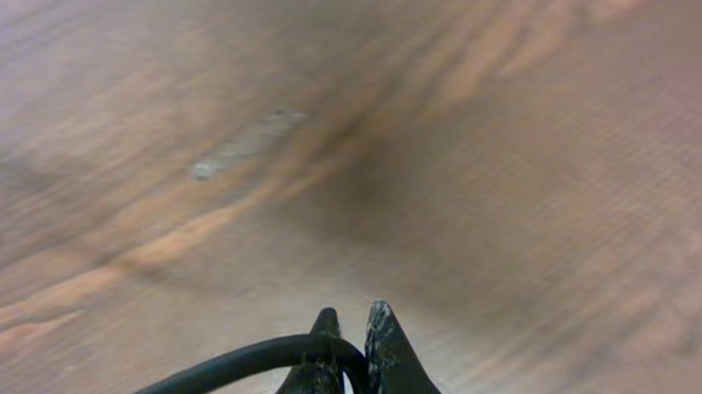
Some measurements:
**Question:** Guess how far point (507, 135) is from the lens.
**Answer:** 238 mm

**Question:** Estimate the real-world distance between point (276, 236) and point (507, 135).
**Answer:** 151 mm

**Question:** Give the 3D distance separating point (394, 217) and point (302, 106).
**Answer:** 93 mm

